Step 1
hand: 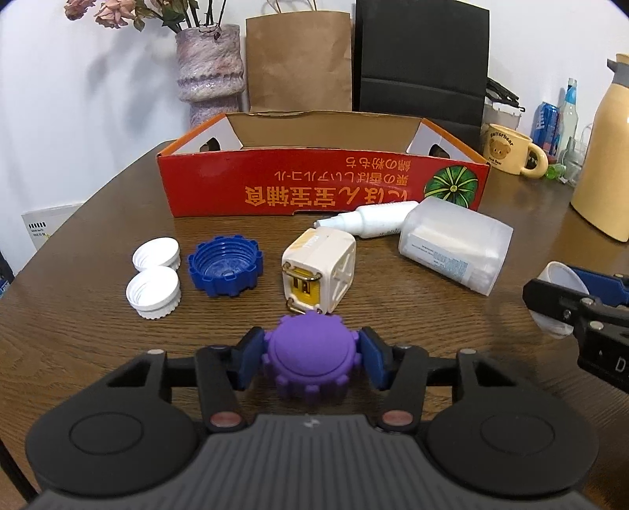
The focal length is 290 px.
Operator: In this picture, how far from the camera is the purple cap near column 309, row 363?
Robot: The depth is 133 mm.
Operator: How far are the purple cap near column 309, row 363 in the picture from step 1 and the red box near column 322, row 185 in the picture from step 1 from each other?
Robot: 176 mm or so.
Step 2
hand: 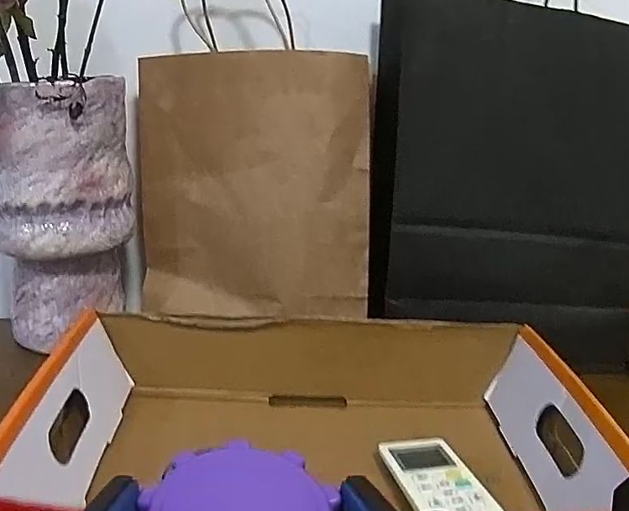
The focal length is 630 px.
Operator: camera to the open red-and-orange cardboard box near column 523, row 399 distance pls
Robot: 428 mm, roughly.
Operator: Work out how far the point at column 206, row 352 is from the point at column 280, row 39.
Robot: Somewhere around 310 mm.
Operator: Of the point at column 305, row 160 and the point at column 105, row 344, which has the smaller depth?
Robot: Should be the point at column 105, row 344.
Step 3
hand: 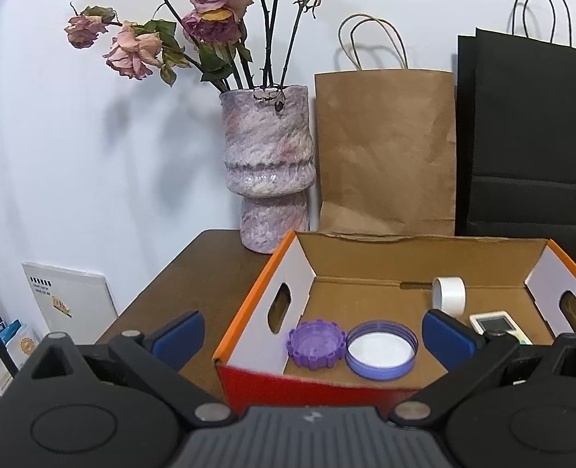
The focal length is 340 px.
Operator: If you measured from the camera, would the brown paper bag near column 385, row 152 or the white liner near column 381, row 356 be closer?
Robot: It looks like the white liner is nearer.
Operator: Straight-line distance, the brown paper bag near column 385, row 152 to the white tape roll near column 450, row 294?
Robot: Somewhere around 230 mm.
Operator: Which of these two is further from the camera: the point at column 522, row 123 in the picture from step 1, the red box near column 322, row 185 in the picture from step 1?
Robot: I'd go with the point at column 522, row 123 in the picture from step 1.
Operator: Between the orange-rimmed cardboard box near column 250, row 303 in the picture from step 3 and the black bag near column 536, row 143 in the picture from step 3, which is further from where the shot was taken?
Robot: The black bag is further away.
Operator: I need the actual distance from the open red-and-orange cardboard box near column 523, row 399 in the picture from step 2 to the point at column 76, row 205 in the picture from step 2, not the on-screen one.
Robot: Best guess: 377 mm.
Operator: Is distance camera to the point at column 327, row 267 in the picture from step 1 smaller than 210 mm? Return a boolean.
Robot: True
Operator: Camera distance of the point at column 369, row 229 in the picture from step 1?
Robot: I'd estimate 246 mm.
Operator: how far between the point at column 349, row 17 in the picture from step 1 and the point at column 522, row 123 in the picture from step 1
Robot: Approximately 518 mm.
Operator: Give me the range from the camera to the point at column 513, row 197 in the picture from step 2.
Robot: The depth is 520 mm.
